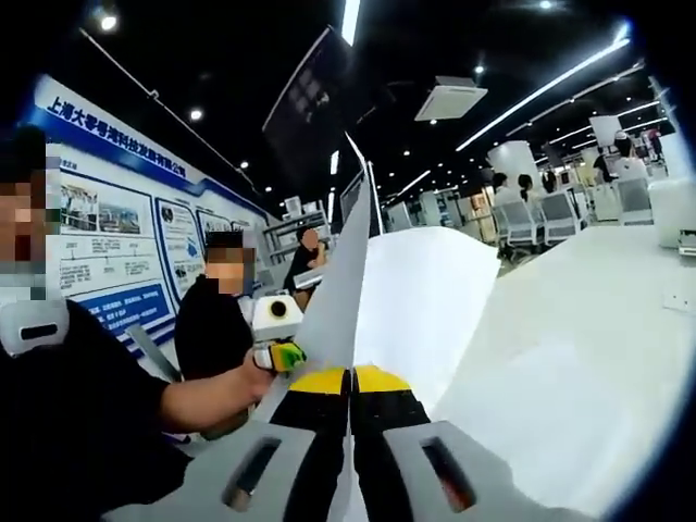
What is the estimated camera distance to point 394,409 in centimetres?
6.7

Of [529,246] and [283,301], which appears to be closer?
[283,301]

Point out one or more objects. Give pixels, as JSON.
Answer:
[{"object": "printing papers", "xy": [419, 310]}]

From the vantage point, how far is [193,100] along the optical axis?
1.525 meters

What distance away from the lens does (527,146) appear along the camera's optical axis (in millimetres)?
4010

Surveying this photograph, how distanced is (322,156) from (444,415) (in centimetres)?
77.2

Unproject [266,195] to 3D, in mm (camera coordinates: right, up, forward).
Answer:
(-1938, 1636, 5004)

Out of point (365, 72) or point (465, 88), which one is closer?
point (365, 72)

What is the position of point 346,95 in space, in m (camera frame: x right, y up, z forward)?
(-0.007, 0.482, 0.522)

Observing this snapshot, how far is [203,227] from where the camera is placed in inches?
90.20

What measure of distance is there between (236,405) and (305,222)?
15.798 ft

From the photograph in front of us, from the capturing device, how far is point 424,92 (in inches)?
89.92

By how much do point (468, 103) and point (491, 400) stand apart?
365.7 cm

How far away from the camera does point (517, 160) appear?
4.209 metres

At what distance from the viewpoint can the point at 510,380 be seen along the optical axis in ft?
0.585

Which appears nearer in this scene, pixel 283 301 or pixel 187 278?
pixel 283 301

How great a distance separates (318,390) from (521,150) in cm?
670.1

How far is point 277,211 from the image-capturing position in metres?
5.516
